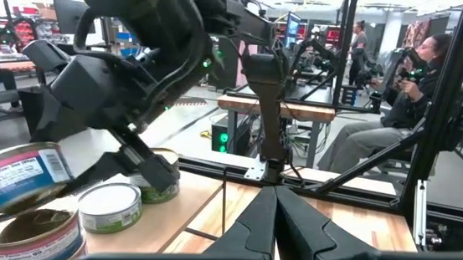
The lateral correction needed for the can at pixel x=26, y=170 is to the left.
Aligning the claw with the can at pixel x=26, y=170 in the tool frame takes 19.0 cm to the left and 3.1 cm down.
